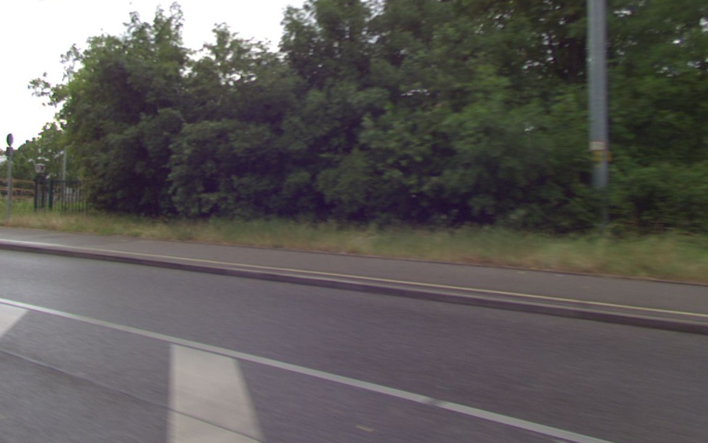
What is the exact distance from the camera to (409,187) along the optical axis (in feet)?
46.1

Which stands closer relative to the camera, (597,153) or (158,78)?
(597,153)

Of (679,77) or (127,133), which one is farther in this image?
(127,133)

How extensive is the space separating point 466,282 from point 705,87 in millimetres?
8308

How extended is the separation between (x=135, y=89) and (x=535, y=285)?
1329cm

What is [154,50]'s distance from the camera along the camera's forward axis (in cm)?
1973

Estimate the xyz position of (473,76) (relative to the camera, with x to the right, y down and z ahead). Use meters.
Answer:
(2.48, -2.99, 13.60)

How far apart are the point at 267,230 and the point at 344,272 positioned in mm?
4677

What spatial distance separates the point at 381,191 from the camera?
1503 cm

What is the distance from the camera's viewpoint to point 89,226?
1699 cm

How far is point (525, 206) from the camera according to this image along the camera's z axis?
526 inches

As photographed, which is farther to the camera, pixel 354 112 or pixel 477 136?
pixel 354 112

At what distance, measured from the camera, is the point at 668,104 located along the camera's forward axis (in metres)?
14.1

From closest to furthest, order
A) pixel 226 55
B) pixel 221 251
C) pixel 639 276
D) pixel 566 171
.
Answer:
pixel 639 276 → pixel 221 251 → pixel 566 171 → pixel 226 55

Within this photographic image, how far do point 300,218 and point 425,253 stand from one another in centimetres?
456

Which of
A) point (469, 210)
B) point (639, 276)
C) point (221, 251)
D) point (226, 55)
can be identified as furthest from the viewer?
point (226, 55)

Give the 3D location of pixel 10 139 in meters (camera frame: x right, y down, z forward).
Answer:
(-10.80, -2.48, 18.35)

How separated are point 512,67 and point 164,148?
9483mm

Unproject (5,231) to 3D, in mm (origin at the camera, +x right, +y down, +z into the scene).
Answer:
(-10483, 347, 17711)

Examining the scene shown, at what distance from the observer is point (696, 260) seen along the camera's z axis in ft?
32.2

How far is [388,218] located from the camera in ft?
45.3

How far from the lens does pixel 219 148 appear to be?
16232 mm

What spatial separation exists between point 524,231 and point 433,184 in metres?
2.47
